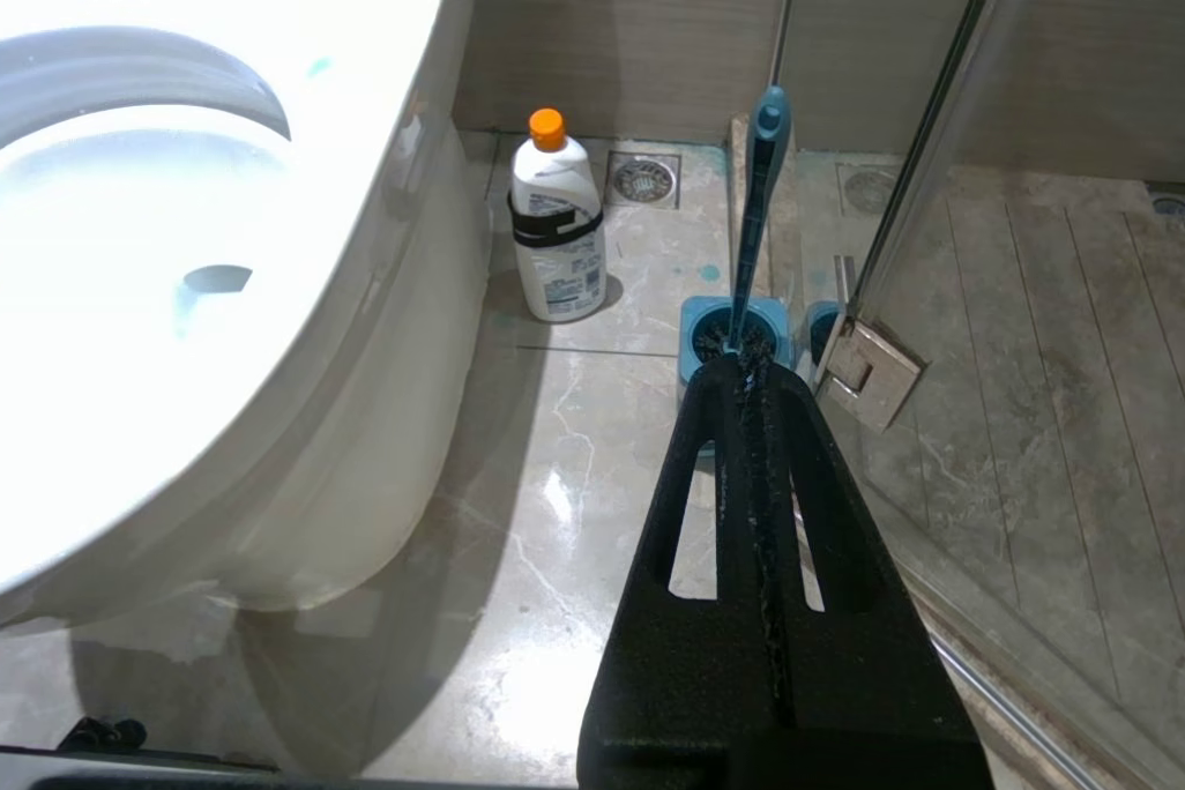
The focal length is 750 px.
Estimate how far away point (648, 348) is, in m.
0.83
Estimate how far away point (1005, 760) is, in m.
0.61
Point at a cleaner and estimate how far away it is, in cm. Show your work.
Location: (553, 188)
Edges: (512, 220), (600, 209)
Size in pixels = √((600 - 512)² + (220 - 209)²) = 89 px
Real size ≈ 8.6 cm
Distance = focal length × real size / size in pixels = 750 × 8.6 / 89 = 72.5 cm
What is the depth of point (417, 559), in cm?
72.4
